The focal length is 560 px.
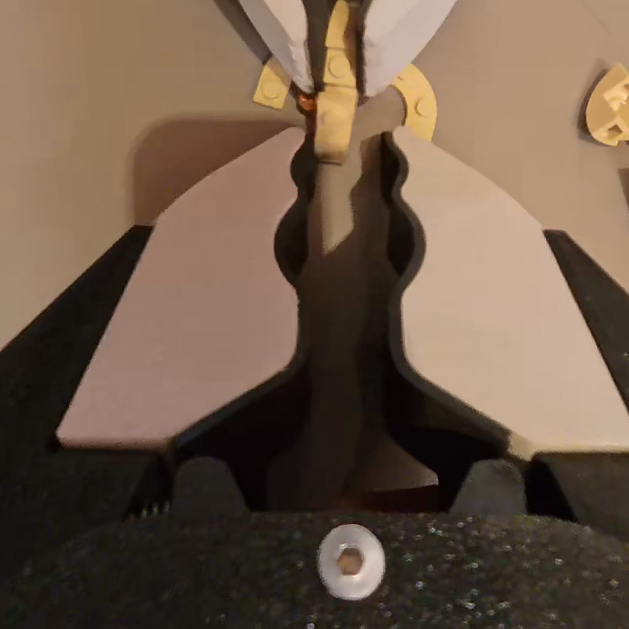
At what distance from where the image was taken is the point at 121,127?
0.462ft

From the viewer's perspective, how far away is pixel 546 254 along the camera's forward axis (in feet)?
0.289

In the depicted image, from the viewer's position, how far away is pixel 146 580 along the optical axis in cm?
5.6

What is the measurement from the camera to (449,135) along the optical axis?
0.142 m

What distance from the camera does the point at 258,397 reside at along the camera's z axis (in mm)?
73

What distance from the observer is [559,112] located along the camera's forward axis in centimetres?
14.1

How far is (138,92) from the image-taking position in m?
0.140

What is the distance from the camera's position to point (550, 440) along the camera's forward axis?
0.222 feet

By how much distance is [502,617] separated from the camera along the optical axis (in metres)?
0.053
